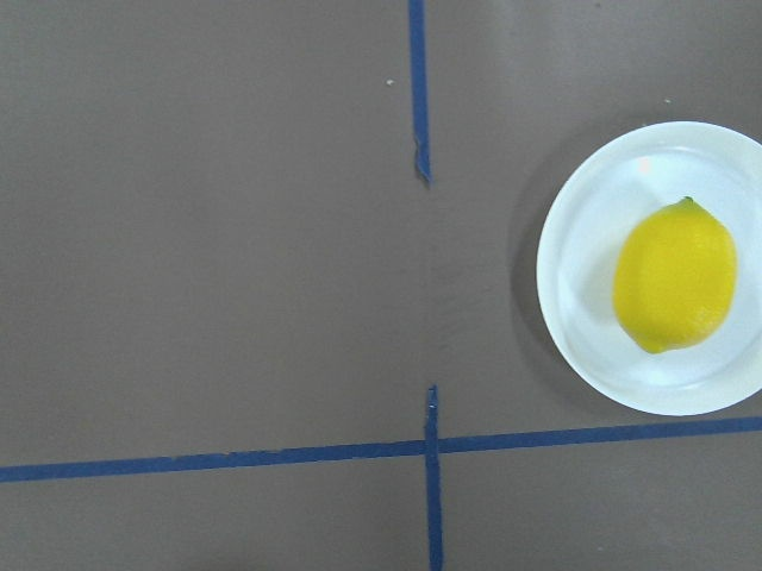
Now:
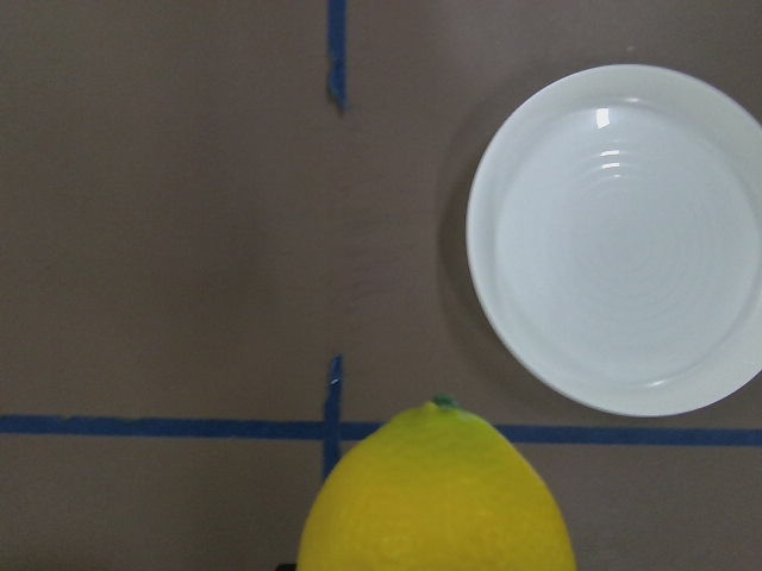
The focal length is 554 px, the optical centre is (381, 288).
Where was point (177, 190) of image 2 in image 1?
[295, 261]
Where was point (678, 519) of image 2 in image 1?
[716, 494]
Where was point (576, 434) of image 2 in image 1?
[631, 433]
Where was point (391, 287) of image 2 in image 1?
[473, 325]
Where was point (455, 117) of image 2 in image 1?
[518, 179]
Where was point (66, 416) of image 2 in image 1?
[223, 449]
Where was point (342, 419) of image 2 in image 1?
[439, 436]
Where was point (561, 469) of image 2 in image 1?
[620, 461]
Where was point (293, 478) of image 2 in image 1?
[406, 484]
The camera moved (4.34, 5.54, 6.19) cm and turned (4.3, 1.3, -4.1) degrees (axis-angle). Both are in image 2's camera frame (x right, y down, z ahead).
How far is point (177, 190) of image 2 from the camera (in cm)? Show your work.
In image 1: (295, 261)
Lens distortion: small
Corrected for the turn = (295, 261) rotated by (-4.3, -1.3, 4.1) degrees = (283, 296)
Parallax in x = 283 - 177 = 106 px
Pixels from centre = 283 - 381 = -98 px
Depth = (focal length * move right - pixels from centre * move ahead) / parallax = (554 * 4.34 - (-98) * 6.19) / 106 = (2404.36 - (-606.62)) / 106 = 3010.98 / 106 = 28.4 cm
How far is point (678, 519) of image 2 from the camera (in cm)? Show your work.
In image 1: (716, 494)
Lens distortion: small
Corrected for the turn = (716, 494) rotated by (-4.3, -1.3, 4.1) degrees = (692, 563)
Parallax in y = 563 - 519 = 44 px
Pixels from centre = 563 - 288 = 275 px
Depth = (focal length * move down - pixels from centre * move ahead) / parallax = (554 * 5.54 - 275 * 6.19) / 44 = (3069.16 - 1702.25) / 44 = 1366.91 / 44 = 31.1 cm
